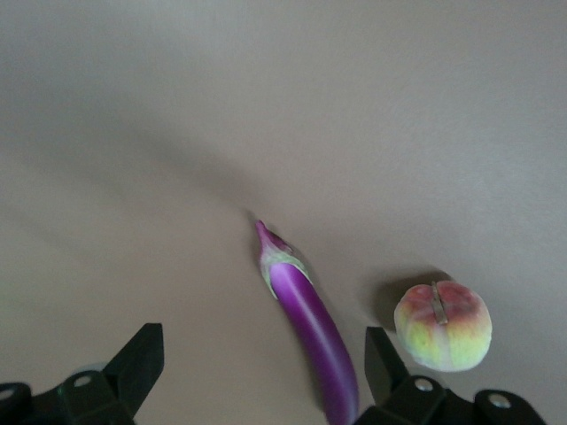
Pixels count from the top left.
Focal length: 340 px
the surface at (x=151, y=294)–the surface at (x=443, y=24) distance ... 364 millimetres.
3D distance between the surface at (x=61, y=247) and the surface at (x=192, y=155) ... 172 millimetres.
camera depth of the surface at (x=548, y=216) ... 307 millimetres.
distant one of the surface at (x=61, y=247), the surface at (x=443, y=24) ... The surface at (x=61, y=247).
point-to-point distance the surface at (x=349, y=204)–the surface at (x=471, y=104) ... 132 millimetres.
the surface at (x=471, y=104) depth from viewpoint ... 284 millimetres.
